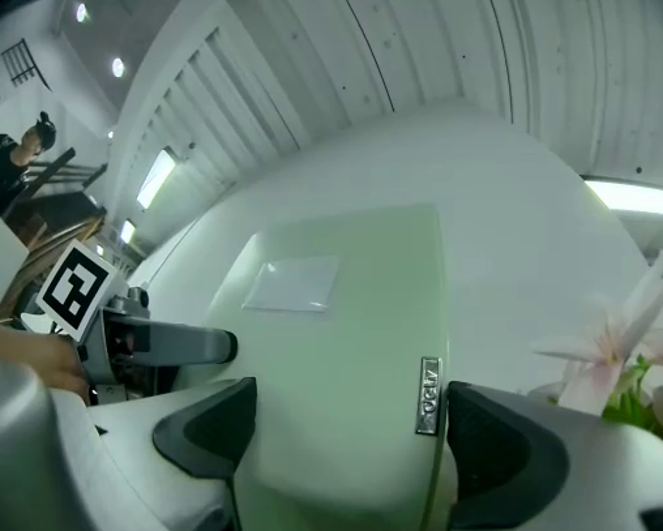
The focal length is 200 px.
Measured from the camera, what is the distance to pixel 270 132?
4.403 ft

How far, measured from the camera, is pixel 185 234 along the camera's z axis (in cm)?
133.6

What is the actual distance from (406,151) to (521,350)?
1.874 feet

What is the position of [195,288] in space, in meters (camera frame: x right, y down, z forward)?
(-0.458, 0.072, 0.597)

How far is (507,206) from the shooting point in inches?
9.30

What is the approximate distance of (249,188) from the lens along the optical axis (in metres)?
1.116

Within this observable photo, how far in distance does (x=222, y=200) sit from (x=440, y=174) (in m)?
1.487

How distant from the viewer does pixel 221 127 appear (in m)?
1.353

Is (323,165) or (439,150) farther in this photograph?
(323,165)

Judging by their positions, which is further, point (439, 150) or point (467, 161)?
point (439, 150)

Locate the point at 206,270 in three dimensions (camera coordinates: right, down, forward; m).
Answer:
(-0.434, 0.013, 0.636)

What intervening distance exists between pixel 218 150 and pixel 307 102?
3.102ft

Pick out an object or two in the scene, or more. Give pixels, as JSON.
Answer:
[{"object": "file", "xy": [338, 377]}, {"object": "small metal tag", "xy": [428, 395]}]

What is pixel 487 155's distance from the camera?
1.119ft

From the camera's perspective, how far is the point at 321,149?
969 mm

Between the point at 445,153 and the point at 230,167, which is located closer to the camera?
the point at 445,153

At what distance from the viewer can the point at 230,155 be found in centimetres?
154.6
